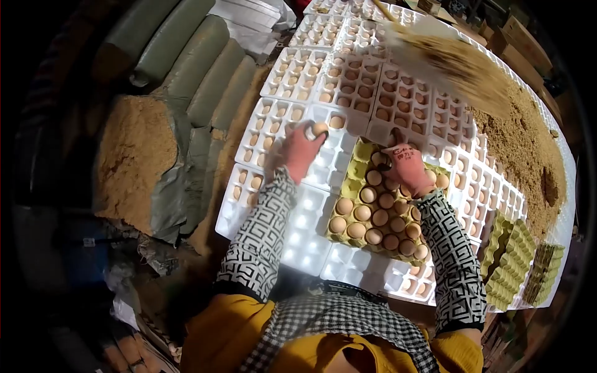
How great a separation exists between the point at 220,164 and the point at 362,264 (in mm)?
1189

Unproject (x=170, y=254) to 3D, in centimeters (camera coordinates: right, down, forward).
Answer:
(-103.6, 49.6, 120.5)

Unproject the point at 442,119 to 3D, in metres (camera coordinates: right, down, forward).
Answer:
(0.473, -0.243, 0.472)

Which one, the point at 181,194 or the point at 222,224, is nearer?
the point at 222,224

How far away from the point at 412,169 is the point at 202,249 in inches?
60.34

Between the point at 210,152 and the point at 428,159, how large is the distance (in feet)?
4.19

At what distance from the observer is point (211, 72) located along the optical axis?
36.89 inches

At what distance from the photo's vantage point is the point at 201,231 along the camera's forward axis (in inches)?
54.31

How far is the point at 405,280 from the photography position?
45.6 cm

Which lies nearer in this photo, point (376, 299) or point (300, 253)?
point (376, 299)

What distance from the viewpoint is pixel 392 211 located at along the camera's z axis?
0.45 m

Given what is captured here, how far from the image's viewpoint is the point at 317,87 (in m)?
0.54

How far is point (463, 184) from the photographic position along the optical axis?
0.43 m

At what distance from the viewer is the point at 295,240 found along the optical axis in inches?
22.04

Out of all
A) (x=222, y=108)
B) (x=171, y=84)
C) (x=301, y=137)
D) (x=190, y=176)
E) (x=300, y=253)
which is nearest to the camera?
(x=301, y=137)

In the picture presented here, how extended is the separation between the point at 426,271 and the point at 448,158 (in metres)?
0.35

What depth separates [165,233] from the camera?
0.84 metres

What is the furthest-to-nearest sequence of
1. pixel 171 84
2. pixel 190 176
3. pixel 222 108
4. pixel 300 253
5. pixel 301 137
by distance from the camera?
pixel 222 108
pixel 190 176
pixel 171 84
pixel 300 253
pixel 301 137

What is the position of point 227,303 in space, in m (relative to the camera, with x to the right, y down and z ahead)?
(-0.097, 0.147, 0.208)

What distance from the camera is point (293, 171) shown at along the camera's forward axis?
15.72 inches

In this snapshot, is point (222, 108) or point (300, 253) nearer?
point (300, 253)

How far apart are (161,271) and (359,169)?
5.389ft

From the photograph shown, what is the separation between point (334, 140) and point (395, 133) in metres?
0.19
